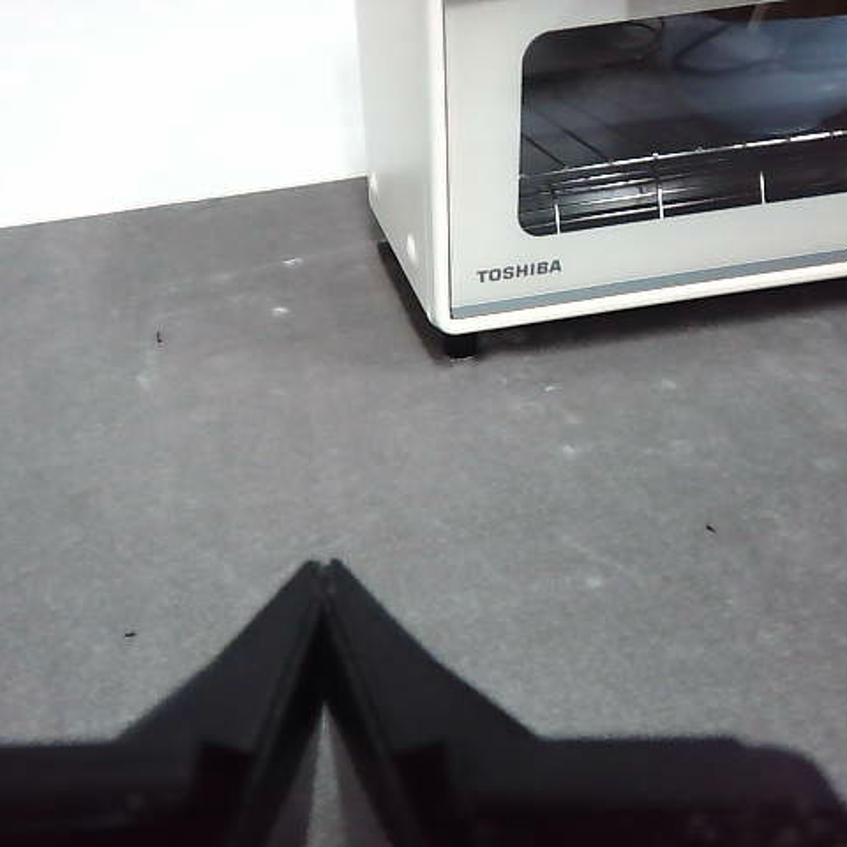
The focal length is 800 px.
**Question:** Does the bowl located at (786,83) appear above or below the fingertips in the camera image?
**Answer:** above

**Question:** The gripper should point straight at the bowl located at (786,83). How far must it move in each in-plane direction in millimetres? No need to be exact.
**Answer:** 203 to the right, 88 up

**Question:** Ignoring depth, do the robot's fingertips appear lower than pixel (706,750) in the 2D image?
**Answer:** no

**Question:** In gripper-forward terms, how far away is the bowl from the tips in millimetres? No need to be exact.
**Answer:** 280

